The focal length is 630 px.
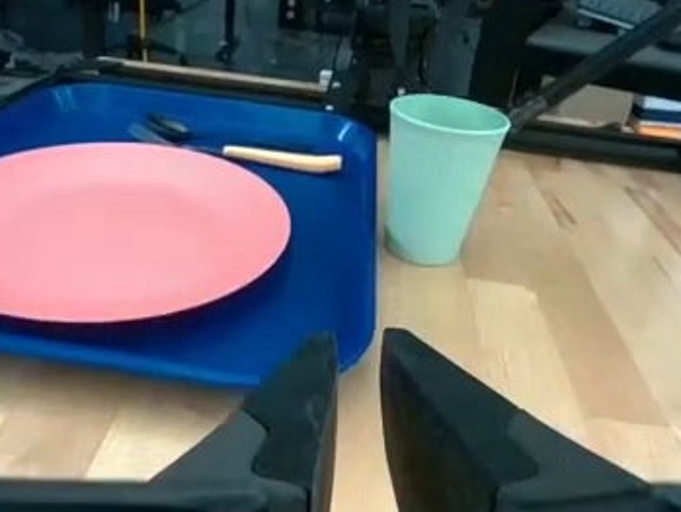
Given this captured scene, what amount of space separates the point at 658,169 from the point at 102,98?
64.8 centimetres

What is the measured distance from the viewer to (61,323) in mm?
330

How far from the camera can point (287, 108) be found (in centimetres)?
69.4

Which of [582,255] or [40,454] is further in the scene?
[582,255]

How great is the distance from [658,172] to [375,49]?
36.1cm

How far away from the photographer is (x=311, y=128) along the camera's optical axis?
68.6 centimetres

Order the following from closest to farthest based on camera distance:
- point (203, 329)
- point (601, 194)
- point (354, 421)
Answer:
point (354, 421)
point (203, 329)
point (601, 194)

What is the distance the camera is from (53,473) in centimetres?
27.0

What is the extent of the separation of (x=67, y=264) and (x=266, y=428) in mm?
376

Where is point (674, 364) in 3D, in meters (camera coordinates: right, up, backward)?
(0.210, -0.069, -0.414)

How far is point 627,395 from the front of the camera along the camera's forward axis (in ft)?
1.240

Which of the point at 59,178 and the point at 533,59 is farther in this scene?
the point at 533,59

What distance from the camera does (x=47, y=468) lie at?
0.891 feet

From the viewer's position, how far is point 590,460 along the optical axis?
6.6 centimetres

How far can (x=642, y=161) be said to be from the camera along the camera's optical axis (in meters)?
0.764

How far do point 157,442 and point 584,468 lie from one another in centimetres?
26.6

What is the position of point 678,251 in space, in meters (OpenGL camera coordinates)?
(0.292, 0.004, -0.568)

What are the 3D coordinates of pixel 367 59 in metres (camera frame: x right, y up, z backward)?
(0.029, 0.217, -0.701)

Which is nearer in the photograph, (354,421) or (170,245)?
(354,421)

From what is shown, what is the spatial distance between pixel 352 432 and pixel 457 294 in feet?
0.542

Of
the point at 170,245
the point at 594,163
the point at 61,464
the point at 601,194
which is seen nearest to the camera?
the point at 61,464

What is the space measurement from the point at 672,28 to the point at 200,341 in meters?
0.623

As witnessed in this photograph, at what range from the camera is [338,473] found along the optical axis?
296 mm
